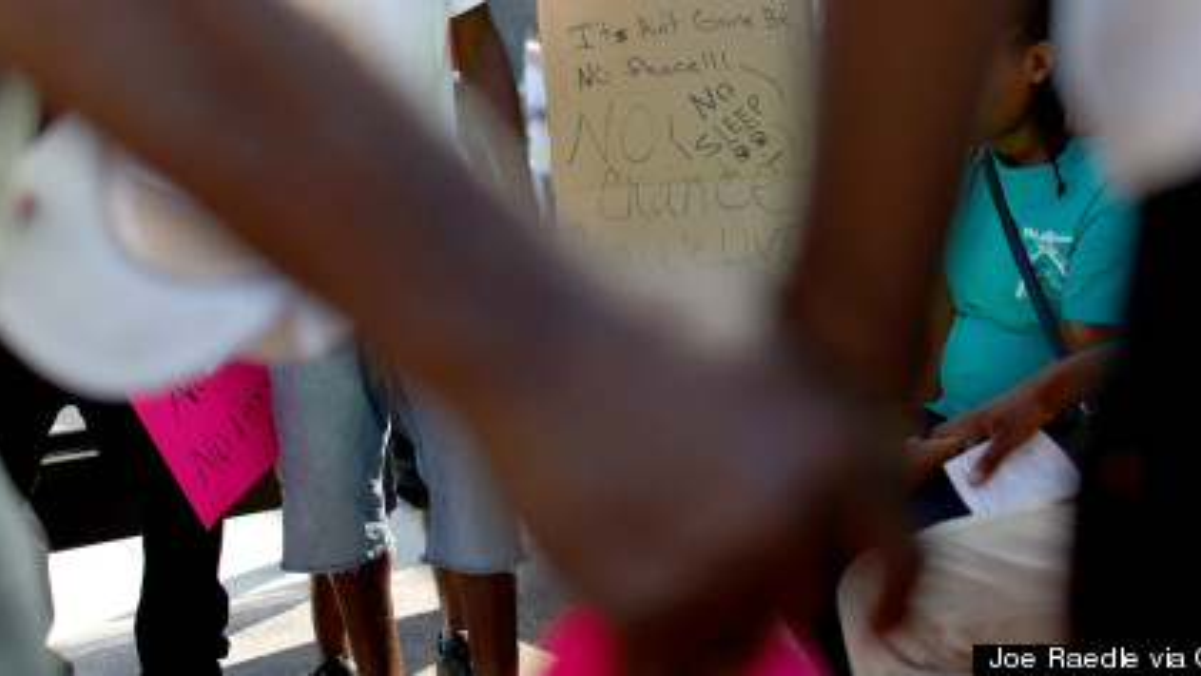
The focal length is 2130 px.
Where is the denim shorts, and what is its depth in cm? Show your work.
Position in the image: (329, 463)
Endpoints: (323, 357), (335, 571)
Size in the image = √((335 - 323)² + (571 - 357)²) = 214 px
Actual size ≈ 32.9 cm
Depth = focal length · actual size / size in the image = 2130 · 32.9 / 214 = 327.5 cm
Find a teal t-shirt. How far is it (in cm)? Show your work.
Position in the image: (1059, 260)
Endpoints: (942, 415), (1099, 158)
Size in the image = √((1099 - 942)² + (415 - 158)²) = 301 px
Actual size ≈ 44.6 cm
Depth = focal length · actual size / size in the image = 2130 · 44.6 / 301 = 315.6 cm
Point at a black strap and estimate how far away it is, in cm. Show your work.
Position in the image: (1022, 260)
Endpoints: (985, 149), (1062, 357)
Size in the image = √((1062 - 985)² + (357 - 149)²) = 222 px
Actual size ≈ 31.5 cm
Depth = focal length · actual size / size in the image = 2130 · 31.5 / 222 = 302.2 cm
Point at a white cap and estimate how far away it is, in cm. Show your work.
Position in the image: (138, 278)
Endpoints: (27, 226), (315, 355)
Size in the image = √((315 - 27)² + (355 - 226)²) = 316 px
Actual size ≈ 26.0 cm
Depth = focal length · actual size / size in the image = 2130 · 26.0 / 316 = 175.3 cm
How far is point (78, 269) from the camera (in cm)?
176.3
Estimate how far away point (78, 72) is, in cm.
151.6
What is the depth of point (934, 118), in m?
1.603
